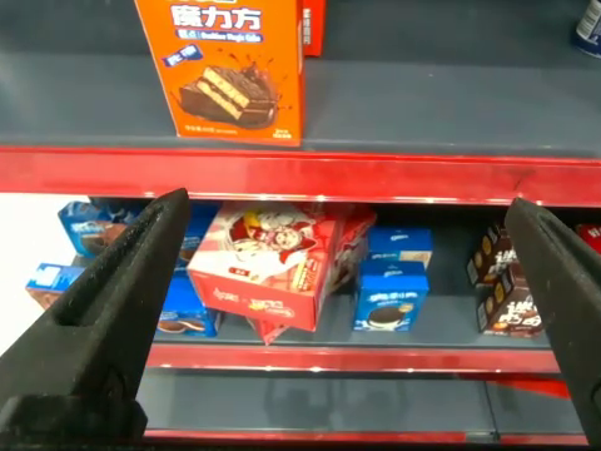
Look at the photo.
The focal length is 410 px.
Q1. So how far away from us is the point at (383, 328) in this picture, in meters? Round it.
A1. About 0.67 meters.

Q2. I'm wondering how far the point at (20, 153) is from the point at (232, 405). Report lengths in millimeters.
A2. About 810 millimeters.

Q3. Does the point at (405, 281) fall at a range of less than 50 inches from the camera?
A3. Yes.

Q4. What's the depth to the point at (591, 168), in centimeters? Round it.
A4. About 32 centimeters.

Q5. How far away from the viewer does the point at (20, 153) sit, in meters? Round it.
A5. About 0.34 meters.

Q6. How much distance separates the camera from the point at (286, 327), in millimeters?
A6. About 678 millimeters.

